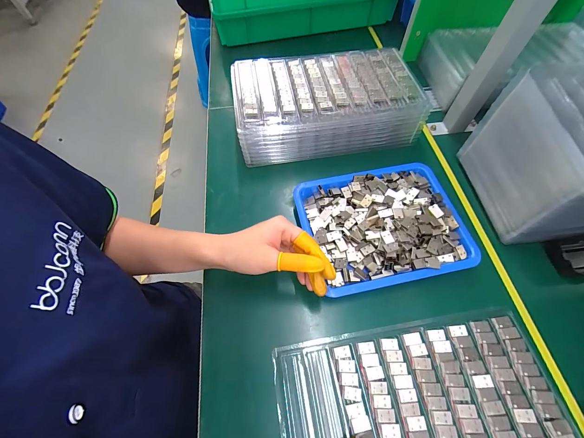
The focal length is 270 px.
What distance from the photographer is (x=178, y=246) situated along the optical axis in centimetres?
30.4

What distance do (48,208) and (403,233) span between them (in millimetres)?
366

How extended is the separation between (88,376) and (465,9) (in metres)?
0.85

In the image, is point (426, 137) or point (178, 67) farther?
point (178, 67)

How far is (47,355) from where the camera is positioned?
0.544 ft

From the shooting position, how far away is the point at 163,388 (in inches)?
10.72

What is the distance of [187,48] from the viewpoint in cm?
225.8

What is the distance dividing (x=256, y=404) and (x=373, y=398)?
0.13m

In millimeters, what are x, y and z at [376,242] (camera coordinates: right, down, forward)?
(113, 32, 359)

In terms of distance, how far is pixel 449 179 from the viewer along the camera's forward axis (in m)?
0.45

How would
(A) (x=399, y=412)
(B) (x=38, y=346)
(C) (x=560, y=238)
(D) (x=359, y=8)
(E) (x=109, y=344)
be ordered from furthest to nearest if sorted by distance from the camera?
(D) (x=359, y=8), (C) (x=560, y=238), (A) (x=399, y=412), (E) (x=109, y=344), (B) (x=38, y=346)

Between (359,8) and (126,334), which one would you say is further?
(359,8)

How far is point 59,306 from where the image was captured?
18.5 cm

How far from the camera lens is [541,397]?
283mm

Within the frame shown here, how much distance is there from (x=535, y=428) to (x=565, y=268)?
0.20 m

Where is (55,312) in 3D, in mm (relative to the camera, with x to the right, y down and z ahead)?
(-160, 63, 181)

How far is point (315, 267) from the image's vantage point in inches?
10.92

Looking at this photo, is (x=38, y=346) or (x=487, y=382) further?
(x=487, y=382)

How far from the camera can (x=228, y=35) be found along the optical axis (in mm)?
619

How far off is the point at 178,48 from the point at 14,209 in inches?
104.59

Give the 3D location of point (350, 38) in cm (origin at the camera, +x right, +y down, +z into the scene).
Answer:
(15.1, -46.4, 69.0)

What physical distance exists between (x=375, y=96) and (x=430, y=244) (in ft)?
0.78

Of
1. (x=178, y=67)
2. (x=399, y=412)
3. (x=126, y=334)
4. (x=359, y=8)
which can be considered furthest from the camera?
(x=178, y=67)
